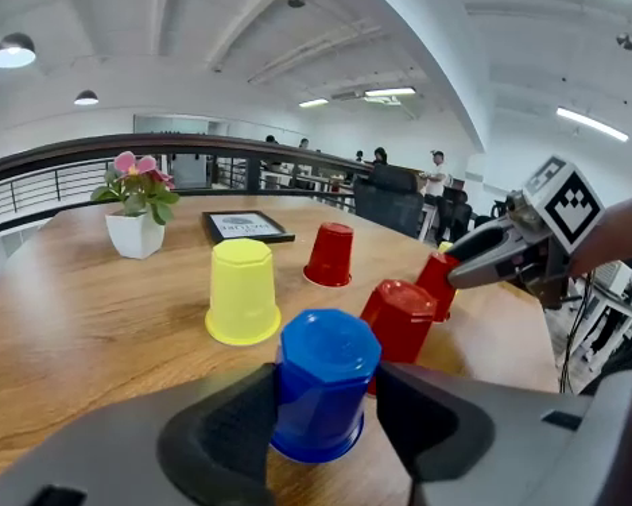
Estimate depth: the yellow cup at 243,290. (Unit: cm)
15.2 centimeters
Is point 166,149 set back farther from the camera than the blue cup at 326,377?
Yep
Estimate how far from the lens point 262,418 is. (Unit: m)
0.066 meters
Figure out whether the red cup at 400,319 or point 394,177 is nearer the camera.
The red cup at 400,319
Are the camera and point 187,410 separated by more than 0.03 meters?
Yep
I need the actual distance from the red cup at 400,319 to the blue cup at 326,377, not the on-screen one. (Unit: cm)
6.1 centimeters
